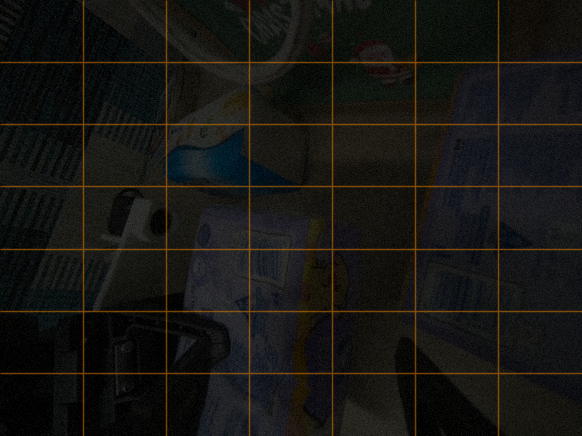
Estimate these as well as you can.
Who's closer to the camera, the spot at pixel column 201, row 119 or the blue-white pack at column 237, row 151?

blue-white pack at column 237, row 151

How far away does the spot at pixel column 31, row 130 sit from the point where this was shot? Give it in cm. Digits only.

48.6

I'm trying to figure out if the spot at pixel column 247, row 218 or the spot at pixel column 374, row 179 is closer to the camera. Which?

spot at pixel column 247, row 218

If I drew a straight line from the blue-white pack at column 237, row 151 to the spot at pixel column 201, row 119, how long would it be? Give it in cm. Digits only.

7.3

